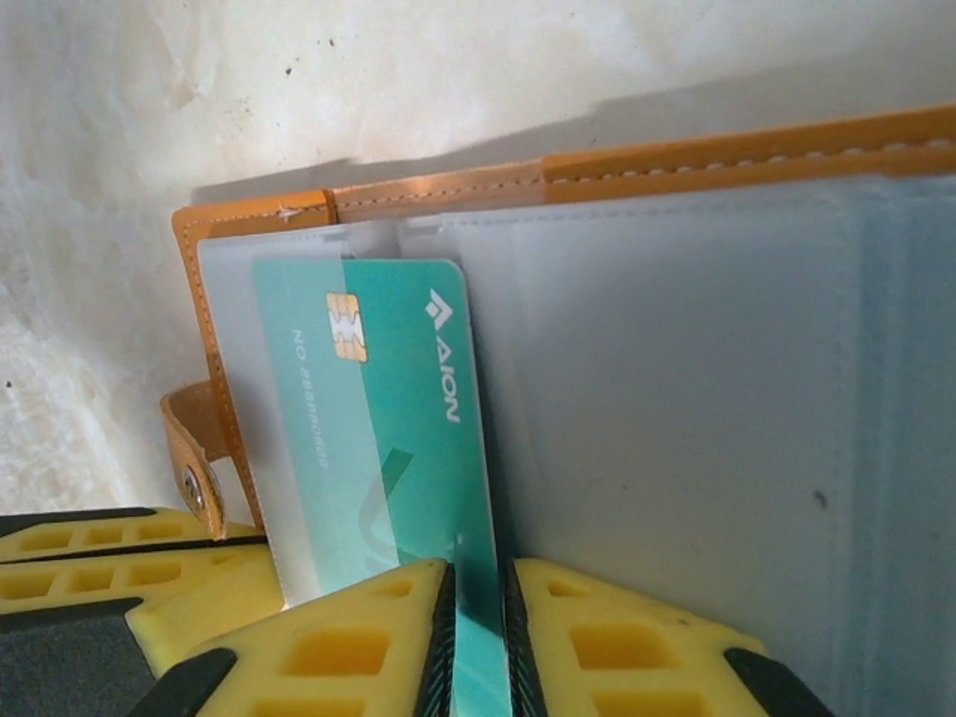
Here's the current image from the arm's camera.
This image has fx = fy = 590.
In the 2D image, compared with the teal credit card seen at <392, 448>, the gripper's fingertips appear lower.
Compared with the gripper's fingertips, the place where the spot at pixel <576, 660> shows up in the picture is lower.
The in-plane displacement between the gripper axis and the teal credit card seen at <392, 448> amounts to 0.014 m to the left and 0.019 m up.
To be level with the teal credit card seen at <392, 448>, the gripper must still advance 0.011 m.
